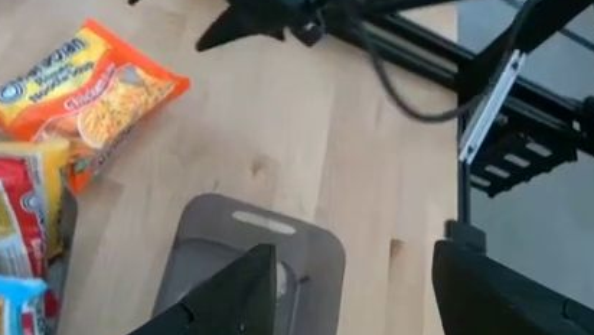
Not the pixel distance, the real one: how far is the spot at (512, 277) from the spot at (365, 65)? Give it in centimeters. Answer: 56.2
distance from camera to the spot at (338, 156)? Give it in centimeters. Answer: 53.7
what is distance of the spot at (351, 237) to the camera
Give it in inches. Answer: 19.6
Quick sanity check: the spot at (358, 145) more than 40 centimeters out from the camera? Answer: Yes
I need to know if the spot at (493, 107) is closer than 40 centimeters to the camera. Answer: No
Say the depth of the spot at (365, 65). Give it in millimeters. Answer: 620
